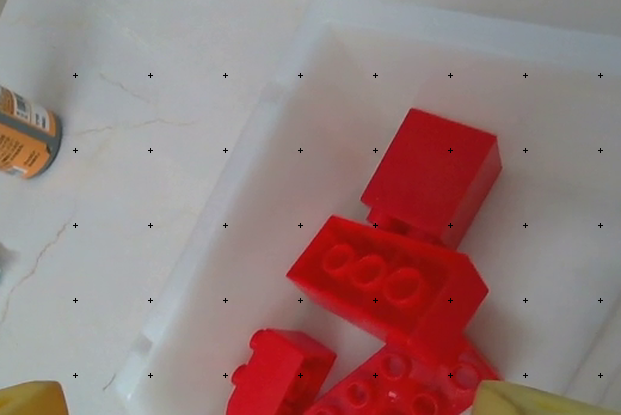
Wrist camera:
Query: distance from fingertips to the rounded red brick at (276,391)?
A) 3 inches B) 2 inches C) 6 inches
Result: A) 3 inches
